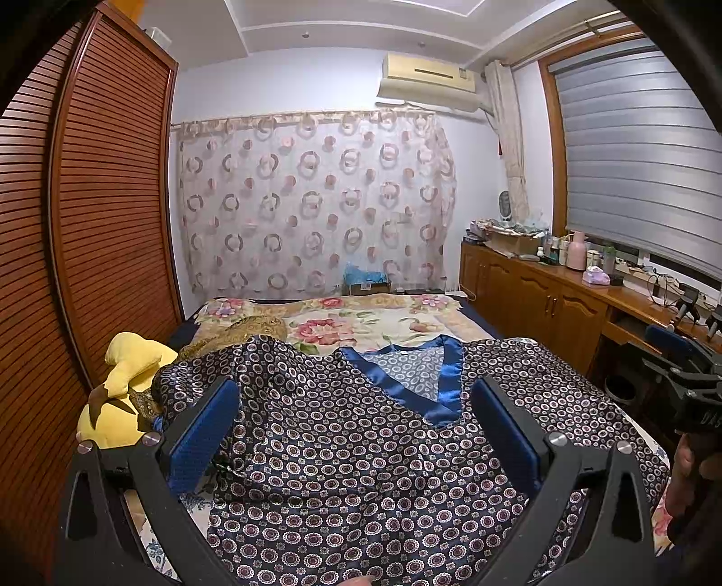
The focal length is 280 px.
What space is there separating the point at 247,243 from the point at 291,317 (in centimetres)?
101.9

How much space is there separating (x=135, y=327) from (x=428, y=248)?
2111 millimetres

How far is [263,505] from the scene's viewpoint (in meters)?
0.212

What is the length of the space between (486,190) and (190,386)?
2594mm

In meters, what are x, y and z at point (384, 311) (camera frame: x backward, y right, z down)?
(-1.449, 0.152, 0.030)

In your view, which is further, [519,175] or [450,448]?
[519,175]

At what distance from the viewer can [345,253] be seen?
86.19 inches

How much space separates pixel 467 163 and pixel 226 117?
206.2cm

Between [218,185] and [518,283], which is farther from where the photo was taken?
[218,185]

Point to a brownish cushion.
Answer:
[253, 326]

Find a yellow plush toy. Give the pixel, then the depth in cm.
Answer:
[121,392], 41.6 cm

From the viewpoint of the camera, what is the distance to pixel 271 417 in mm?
308

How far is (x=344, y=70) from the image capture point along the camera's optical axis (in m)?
1.699

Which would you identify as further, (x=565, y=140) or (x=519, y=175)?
(x=519, y=175)

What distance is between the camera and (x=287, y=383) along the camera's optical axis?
14.94 inches

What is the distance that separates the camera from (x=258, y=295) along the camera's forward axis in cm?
218.3

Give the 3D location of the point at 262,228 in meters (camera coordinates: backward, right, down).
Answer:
(-2.038, -0.714, -0.595)

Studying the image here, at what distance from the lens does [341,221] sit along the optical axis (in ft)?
6.925

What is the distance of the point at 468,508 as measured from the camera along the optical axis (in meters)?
0.204
